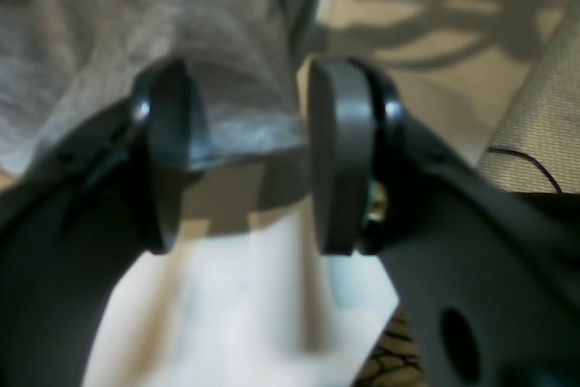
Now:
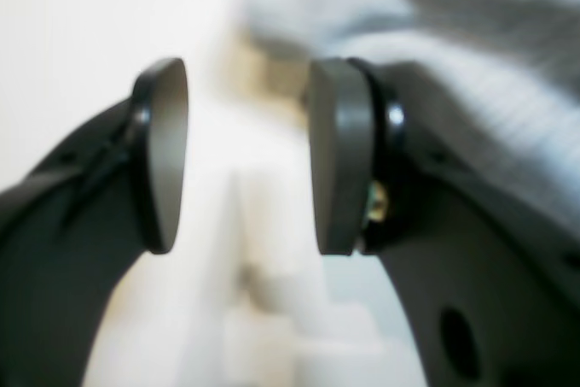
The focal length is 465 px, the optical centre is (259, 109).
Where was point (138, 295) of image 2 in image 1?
out of view
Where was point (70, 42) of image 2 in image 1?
out of view
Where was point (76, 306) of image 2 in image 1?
on the gripper
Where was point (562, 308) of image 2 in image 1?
on the gripper
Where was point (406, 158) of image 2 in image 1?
on the gripper
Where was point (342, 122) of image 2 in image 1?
moved
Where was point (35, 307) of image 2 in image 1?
on the gripper
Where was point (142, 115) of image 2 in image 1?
on the gripper
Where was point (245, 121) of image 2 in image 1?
out of view
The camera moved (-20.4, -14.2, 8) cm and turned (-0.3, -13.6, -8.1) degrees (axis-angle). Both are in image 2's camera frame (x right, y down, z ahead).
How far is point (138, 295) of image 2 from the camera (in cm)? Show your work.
Same point in image 1: out of view, so can't triangulate
Depth ≈ 16.8 cm
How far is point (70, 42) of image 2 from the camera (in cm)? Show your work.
Same point in image 1: out of view, so can't triangulate
Depth ≈ 19.1 cm
